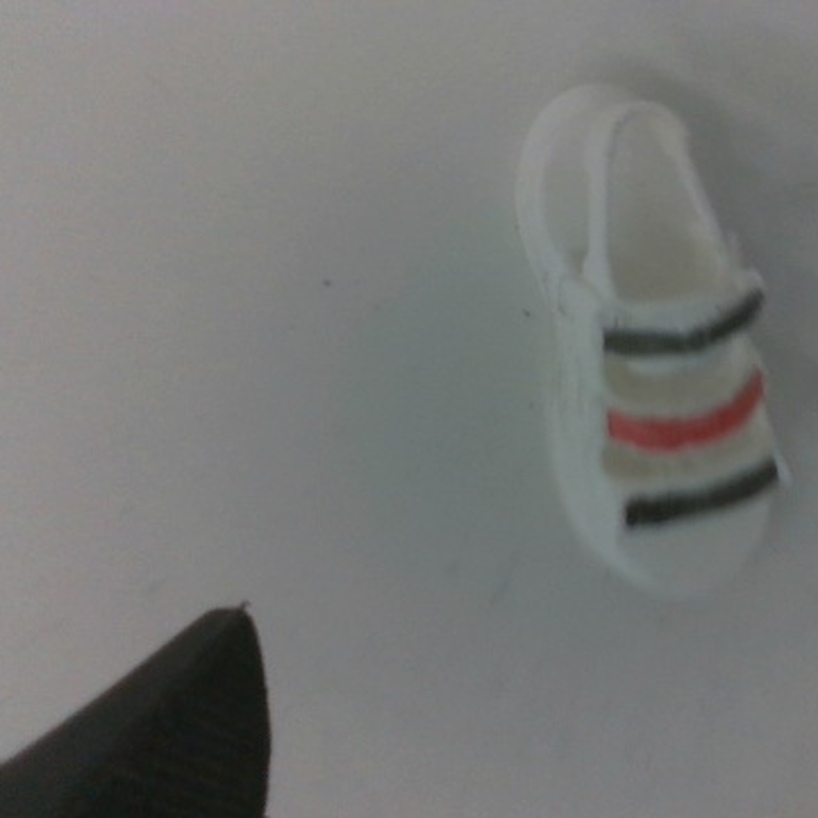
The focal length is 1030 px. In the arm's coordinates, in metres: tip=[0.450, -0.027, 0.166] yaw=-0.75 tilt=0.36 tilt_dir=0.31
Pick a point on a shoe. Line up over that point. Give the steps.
Shoe: at (671, 473)
Spot straight below the gripper: (463, 484)
Offset right in the image ≈ 0.047 m
Offset up in the image ≈ 0.004 m
Image right, in the arm's axes = (cos(yaw), sin(yaw)) = (cos(-0.75), sin(-0.75)) = (0.732, -0.682)
Image up, in the arm's axes = (-sin(yaw), cos(yaw)) = (0.682, 0.732)
Move = offset right × image right + offset up × image up = 0.047 × (0.732, -0.682) + 0.004 × (0.682, 0.732) = (0.037, -0.029) m
Goal = tip + move = (0.450, -0.027) + (0.037, -0.029) = (0.487, -0.056) m
Length of the move = √(0.037² + (-0.029)²) = 0.047 m
Lined up to begin with (within 0.02 m)? 0.047 ≥ 0.02, so no
